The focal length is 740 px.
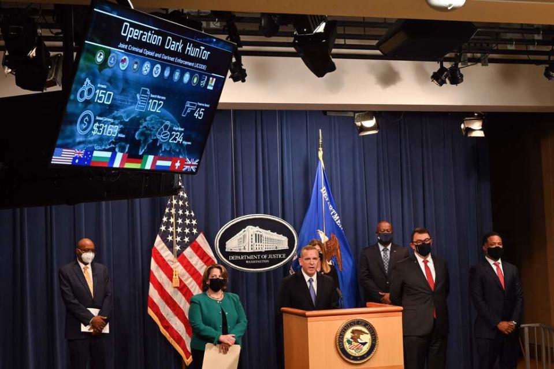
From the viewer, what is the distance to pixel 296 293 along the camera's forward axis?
21.3ft

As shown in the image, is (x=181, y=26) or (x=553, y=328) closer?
(x=181, y=26)

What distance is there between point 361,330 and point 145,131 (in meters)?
3.18

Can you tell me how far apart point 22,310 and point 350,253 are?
3.65 m

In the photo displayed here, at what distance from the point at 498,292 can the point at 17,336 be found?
197 inches

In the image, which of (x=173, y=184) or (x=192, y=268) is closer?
(x=173, y=184)

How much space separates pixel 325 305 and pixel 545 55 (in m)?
3.76

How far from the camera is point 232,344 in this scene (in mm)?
6145

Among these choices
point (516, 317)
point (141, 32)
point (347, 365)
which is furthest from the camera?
point (516, 317)

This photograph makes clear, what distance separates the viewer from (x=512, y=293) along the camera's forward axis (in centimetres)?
726

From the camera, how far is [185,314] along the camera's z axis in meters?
8.02

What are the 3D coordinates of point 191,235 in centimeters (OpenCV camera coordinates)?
(-95, 57, 827)

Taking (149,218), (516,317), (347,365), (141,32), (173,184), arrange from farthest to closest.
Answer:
(149,218), (516,317), (347,365), (173,184), (141,32)

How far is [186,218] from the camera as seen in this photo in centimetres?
834

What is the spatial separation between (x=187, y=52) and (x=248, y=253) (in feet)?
16.8

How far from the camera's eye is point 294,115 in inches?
361

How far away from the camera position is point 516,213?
10.4 metres

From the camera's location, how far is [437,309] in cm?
712

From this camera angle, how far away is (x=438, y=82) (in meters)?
7.64

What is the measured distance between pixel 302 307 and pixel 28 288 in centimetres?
326

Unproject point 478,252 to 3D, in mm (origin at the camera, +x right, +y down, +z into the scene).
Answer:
(2634, 887, 9727)

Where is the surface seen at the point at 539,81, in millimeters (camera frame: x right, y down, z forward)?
(2999, -1179, 8516)

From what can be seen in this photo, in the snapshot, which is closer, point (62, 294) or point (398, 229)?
point (62, 294)
